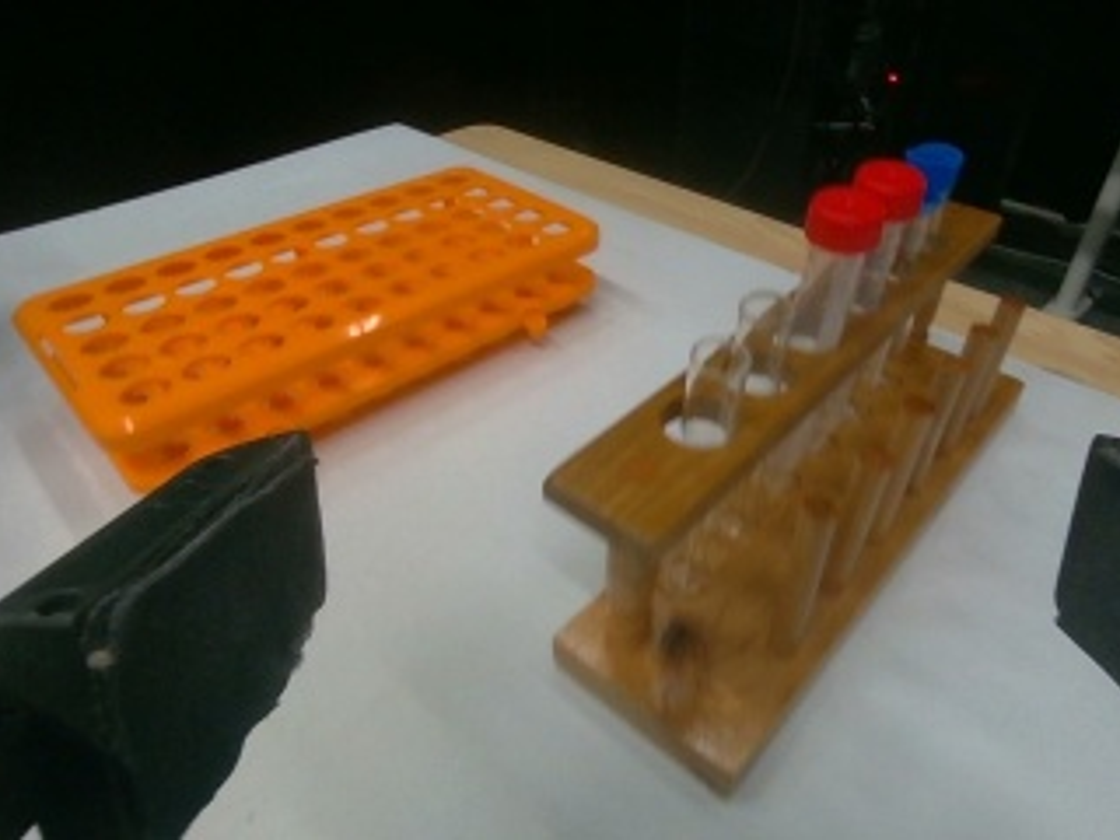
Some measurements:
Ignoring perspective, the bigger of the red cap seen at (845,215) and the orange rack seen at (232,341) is the orange rack.
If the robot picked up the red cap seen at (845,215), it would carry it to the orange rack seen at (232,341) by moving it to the left in the frame.
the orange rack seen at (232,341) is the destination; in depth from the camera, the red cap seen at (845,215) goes farther
